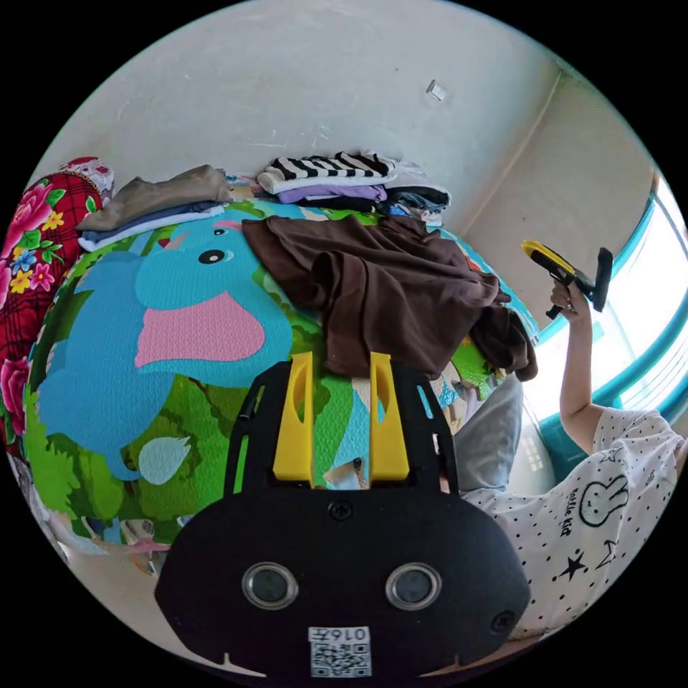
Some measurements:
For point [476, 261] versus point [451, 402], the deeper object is point [476, 261].
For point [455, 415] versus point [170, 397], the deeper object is point [455, 415].
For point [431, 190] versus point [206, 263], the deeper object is point [431, 190].
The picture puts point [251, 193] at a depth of fifty-eight centimetres.
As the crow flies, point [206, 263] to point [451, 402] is fifty-three centimetres.
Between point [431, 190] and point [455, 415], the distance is ninety-eight centimetres.
